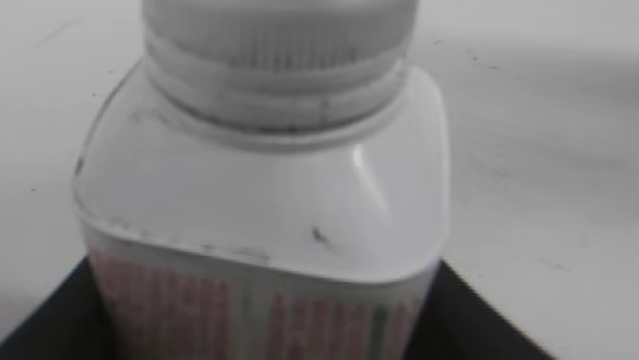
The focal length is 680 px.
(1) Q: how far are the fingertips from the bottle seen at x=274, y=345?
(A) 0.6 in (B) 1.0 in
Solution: B
